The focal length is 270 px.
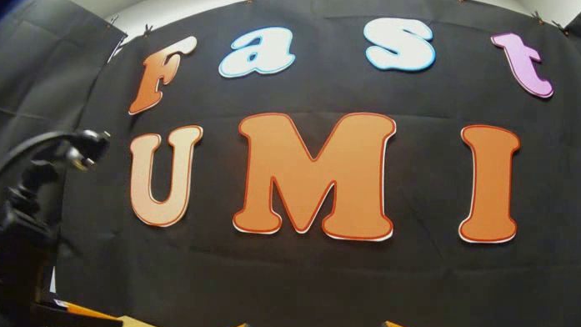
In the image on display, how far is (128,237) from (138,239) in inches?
2.20

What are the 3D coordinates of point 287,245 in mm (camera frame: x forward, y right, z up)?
(567, -9, -205)

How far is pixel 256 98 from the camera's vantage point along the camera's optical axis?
71.0 centimetres

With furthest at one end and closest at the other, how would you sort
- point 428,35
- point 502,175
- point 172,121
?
point 172,121 → point 428,35 → point 502,175

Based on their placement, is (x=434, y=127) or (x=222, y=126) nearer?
(x=434, y=127)

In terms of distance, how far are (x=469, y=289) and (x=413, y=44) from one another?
707 millimetres

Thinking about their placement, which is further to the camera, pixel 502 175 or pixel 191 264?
pixel 191 264

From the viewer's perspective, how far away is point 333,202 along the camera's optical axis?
0.553 m

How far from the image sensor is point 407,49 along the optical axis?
621mm

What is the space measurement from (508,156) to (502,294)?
1.147 feet

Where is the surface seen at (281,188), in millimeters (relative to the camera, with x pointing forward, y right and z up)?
(603, -21, -62)

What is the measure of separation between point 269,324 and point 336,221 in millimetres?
332

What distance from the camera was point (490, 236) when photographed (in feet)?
1.383

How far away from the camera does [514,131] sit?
1.512 ft

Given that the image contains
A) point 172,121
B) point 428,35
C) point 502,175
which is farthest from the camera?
point 172,121

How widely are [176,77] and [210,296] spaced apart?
835 mm

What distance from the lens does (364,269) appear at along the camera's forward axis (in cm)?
49.5

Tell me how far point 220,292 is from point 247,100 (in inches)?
22.86

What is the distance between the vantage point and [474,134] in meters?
0.490

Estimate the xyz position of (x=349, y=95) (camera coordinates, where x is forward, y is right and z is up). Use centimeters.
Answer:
(61.8, 13.7, 19.0)

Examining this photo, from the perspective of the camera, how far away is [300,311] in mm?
514

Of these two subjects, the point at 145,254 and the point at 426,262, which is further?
the point at 145,254

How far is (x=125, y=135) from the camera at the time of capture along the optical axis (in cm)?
88.4
